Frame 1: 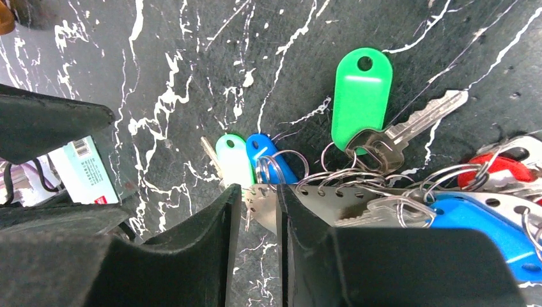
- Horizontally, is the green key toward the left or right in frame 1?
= right
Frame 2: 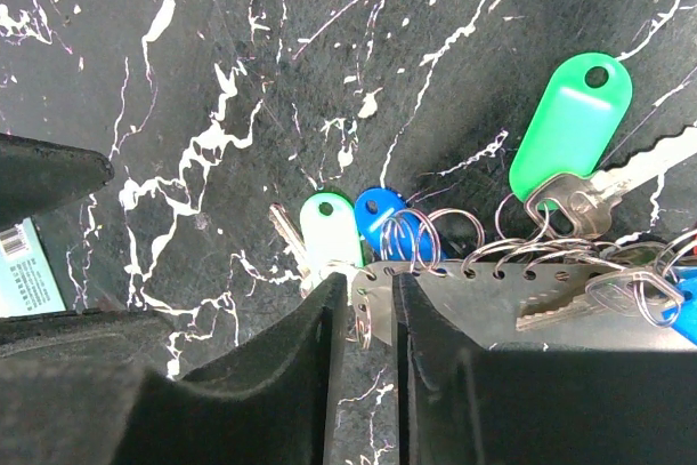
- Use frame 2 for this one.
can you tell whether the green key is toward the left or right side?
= right
